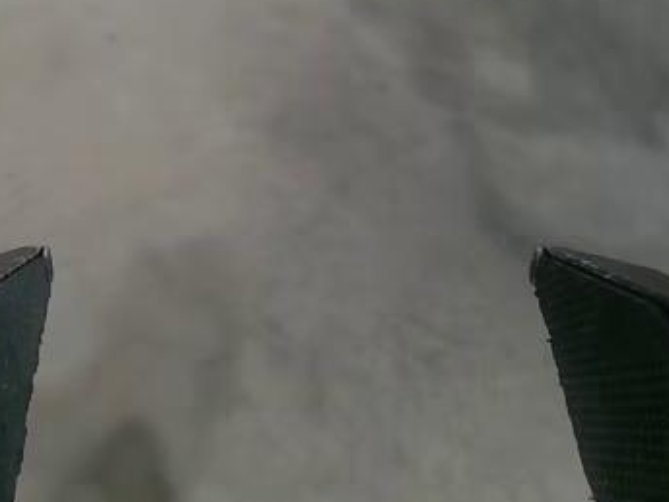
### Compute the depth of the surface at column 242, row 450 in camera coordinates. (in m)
0.144 meters

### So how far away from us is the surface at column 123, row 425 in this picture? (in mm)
141 millimeters

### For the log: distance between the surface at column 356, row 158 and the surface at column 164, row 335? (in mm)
75 millimeters

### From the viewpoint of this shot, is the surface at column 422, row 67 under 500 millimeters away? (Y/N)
Y

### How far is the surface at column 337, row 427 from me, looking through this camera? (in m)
0.153 meters

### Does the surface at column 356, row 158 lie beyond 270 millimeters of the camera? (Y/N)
N

